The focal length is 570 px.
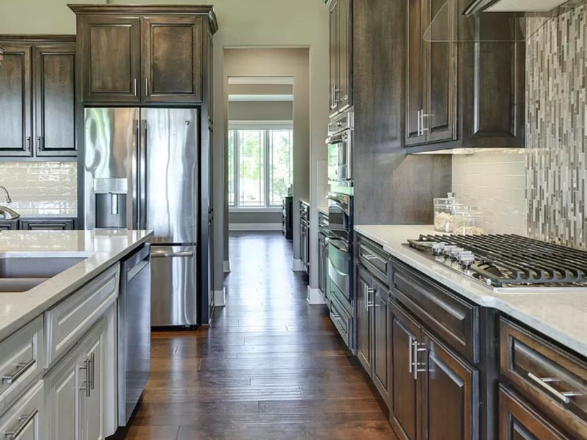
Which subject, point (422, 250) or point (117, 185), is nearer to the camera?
point (422, 250)

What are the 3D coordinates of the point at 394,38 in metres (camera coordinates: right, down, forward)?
(0.65, -1.18, 3.73)

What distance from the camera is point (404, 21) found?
3702 mm

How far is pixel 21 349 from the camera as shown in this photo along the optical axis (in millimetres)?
1386

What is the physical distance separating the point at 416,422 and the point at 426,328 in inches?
16.1

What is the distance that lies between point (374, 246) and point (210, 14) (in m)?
2.65

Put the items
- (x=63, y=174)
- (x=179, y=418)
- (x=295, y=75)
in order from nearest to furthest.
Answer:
(x=179, y=418)
(x=63, y=174)
(x=295, y=75)

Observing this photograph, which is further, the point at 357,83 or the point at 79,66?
the point at 79,66

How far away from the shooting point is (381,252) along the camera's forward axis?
9.67 ft

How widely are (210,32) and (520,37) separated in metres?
3.04

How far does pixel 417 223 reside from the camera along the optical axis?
378 centimetres

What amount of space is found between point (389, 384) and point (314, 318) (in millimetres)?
2265

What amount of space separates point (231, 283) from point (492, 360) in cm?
510

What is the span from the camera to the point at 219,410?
119 inches

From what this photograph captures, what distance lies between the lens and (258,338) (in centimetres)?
436

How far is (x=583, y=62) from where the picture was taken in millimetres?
2352

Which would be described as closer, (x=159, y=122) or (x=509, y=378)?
(x=509, y=378)

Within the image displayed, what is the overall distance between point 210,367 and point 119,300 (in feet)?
4.24

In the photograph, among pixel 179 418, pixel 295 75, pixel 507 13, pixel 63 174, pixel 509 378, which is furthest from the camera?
pixel 295 75

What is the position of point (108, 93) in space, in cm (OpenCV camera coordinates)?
(-150, -102, 450)

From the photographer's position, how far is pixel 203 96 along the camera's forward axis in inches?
180

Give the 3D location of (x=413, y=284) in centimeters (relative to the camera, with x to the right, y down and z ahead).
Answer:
(49, 26, 234)

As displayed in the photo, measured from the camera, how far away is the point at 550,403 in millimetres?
1306
